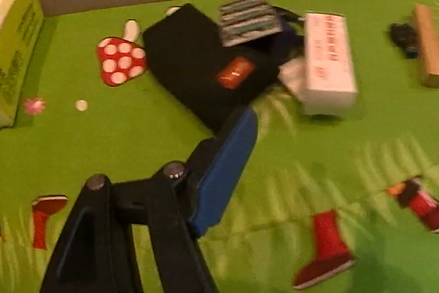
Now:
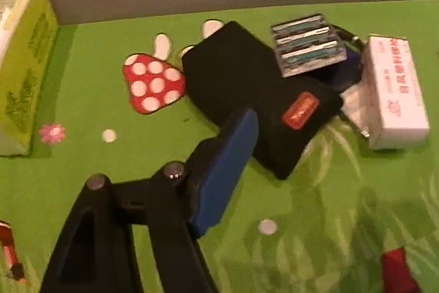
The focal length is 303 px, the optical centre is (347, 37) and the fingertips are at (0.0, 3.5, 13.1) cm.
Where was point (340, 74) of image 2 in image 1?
[278, 47]
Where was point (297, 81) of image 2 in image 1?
[236, 50]
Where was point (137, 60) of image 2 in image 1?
[109, 42]
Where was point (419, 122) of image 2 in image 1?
[345, 86]
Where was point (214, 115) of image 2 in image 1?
[170, 85]
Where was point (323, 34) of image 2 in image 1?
[262, 11]
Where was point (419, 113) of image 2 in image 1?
[346, 78]
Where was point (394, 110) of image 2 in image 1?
[321, 74]
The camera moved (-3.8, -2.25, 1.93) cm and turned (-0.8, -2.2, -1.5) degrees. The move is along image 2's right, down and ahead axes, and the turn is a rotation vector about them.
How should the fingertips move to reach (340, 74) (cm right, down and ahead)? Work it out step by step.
Same point in image 1: (278, 47)
Lens distortion: small
With the camera's turn undone = (278, 47) rotated by (0.8, 2.2, 1.5) degrees = (290, 41)
Shift in x = 290 - 340 = -50 px
Pixels from centre = 290 - 347 = -57 px
Depth = (focal length × move right - pixels from centre × move ahead) / shift = (303 × (-3.8) - (-57) × 1.93) / (-50) = (-1151.4 - (-110.01)) / (-50) = -1041.39 / (-50) = 20.8 cm
Right of the camera = (x - centre x) × depth / focal length = (340 - 347) × 20.8 / 303 = -0.5 cm
Down from the camera = (y - centre y) × depth / focal length = (74 - 37) × 20.8 / 303 = 2.5 cm
From the fingertips = (right, down, depth) - fingertips = (-0.5, 2.5, 20.8) - (0.0, 3.5, 13.1) = (-0.5, -1.0, 7.7) cm
Between the fingers? no
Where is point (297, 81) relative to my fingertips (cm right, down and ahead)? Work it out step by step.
Same point in image 1: (236, 50)
Lens distortion: too large to triangulate
Depth ≈ 17.3 cm
Right of the camera = (x - centre x) × depth / focal length = (297 - 347) × 17.3 / 303 = -2.9 cm
Down from the camera = (y - centre y) × depth / focal length = (81 - 37) × 17.3 / 303 = 2.5 cm
From the fingertips = (right, down, depth) - fingertips = (-2.9, 2.5, 17.3) - (0.0, 3.5, 13.1) = (-2.9, -1.0, 4.2) cm
Between the fingers? no
